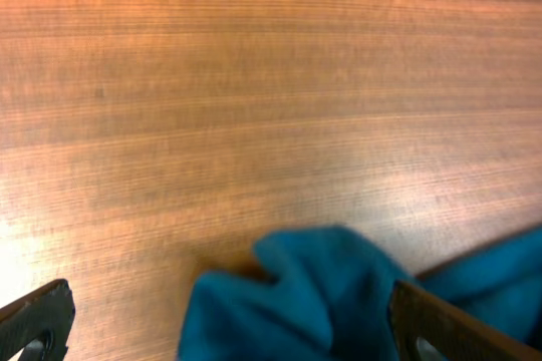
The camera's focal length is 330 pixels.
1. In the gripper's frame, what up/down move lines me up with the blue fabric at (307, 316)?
down: 7.5 cm
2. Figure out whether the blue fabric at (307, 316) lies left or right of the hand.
right
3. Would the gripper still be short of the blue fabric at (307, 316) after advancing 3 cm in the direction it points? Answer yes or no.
yes
